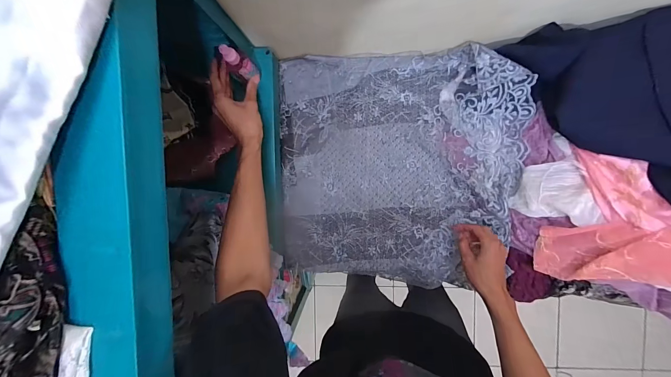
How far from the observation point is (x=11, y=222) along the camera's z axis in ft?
0.571

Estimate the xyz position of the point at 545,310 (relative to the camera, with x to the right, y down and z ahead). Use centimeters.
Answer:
(100.6, 58.5, 137.5)

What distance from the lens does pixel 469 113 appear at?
0.608 meters

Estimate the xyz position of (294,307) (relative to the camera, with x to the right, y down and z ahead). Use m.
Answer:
(-0.119, 0.348, 0.837)

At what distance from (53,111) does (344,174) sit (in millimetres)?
534

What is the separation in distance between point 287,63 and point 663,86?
0.674 meters

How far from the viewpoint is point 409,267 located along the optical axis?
663mm

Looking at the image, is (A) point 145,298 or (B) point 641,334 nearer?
(A) point 145,298

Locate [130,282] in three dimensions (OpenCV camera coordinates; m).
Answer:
(-0.152, 0.070, 0.213)

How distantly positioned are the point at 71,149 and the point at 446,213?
0.643 metres

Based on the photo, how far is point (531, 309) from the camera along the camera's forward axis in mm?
1393

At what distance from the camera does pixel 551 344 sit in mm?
1369

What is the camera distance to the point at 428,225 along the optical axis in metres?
0.664

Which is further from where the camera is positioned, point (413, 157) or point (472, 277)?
point (413, 157)

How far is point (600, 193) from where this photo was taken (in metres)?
0.491

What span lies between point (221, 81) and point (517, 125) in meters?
0.586

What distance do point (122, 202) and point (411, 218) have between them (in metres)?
0.569

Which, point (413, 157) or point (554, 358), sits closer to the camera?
point (413, 157)

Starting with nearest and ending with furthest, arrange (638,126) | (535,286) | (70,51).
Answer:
(70,51) → (638,126) → (535,286)

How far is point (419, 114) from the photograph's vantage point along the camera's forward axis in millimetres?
655

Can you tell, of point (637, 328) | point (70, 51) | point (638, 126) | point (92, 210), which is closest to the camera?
point (70, 51)

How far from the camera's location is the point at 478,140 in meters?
0.617

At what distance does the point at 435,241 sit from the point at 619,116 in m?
0.405
